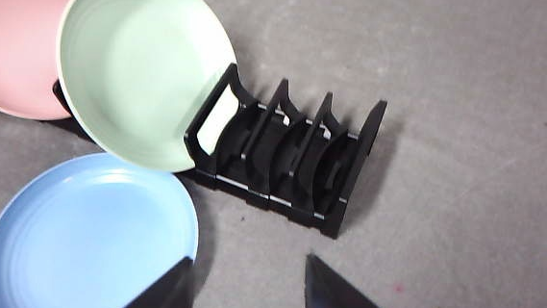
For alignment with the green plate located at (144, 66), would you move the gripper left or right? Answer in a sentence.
With the gripper as reference, the green plate located at (144, 66) sits to the left.
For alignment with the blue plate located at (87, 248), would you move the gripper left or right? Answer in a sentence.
With the gripper as reference, the blue plate located at (87, 248) sits to the left.
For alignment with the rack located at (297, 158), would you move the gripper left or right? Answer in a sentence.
With the gripper as reference, the rack located at (297, 158) sits to the right.
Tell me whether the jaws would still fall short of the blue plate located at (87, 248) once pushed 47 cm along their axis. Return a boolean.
false
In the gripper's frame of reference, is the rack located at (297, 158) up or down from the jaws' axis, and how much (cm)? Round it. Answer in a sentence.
In gripper coordinates, the vertical correction needed to align with the rack located at (297, 158) is 6 cm down.
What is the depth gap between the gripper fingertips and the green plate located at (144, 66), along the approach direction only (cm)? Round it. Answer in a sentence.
To be level with the green plate located at (144, 66), the gripper must still advance 35 cm.
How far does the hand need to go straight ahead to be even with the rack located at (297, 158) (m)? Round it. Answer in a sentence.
The along-axis distance from the fingertips to the rack located at (297, 158) works out to 0.25 m.
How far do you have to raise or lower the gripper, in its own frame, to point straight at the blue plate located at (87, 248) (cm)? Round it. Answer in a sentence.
The up/down offset of the blue plate located at (87, 248) from the tool axis, in the tool frame, is 15 cm down.
